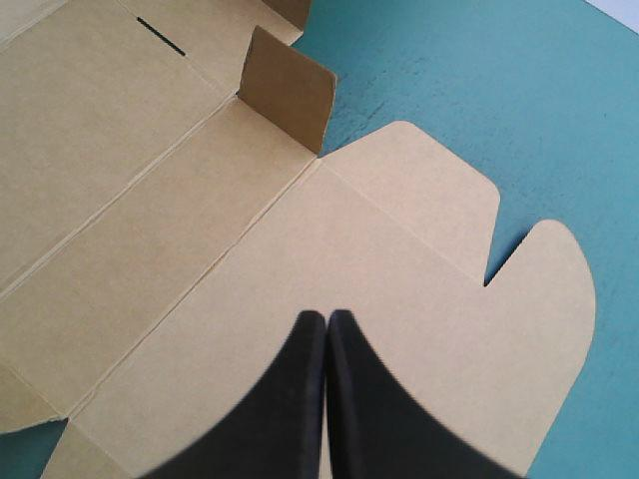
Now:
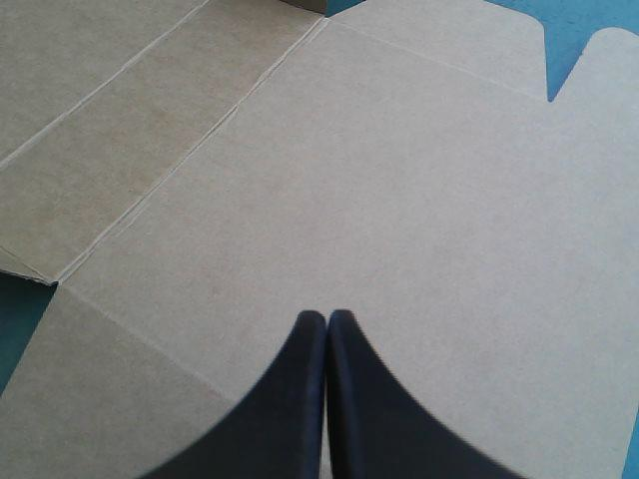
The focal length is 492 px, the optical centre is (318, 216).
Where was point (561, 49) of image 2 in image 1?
[507, 226]
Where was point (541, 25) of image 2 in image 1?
[499, 194]
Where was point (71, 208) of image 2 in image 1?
[78, 342]
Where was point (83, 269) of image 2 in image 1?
[87, 407]
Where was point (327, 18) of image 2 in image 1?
[319, 159]
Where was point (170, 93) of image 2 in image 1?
[172, 224]
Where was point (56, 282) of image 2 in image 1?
[67, 418]
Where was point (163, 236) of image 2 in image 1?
[154, 381]
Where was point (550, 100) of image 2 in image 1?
[484, 284]
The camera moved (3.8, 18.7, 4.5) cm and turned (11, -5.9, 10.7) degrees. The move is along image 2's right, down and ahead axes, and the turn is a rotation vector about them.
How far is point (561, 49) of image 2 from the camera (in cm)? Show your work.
Same point in image 1: (507, 226)
Lens distortion: small
Without the rotation = (507, 226) rotated by (-11, 5.9, -10.7) degrees = (579, 281)
Disparity in y = 281 - 49 = 232 px
Pixels from centre = 281 - 216 = 65 px
Depth = (focal length · move down - pixels from centre · move ahead) / disparity = (492 · 18.7 - 65 · 4.5) / 232 = (9200.4 - 292.5) / 232 = 8907.9 / 232 = 38.4 cm
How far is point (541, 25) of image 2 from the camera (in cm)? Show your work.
Same point in image 1: (499, 194)
Lens distortion: small
Without the rotation = (499, 194) rotated by (-11, 5.9, -10.7) degrees = (561, 250)
Disparity in y = 250 - 25 = 225 px
Pixels from centre = 250 - 216 = 34 px
Depth = (focal length · move down - pixels from centre · move ahead) / disparity = (492 · 18.7 - 34 · 4.5) / 225 = (9200.4 - 153) / 225 = 9047.4 / 225 = 40.2 cm
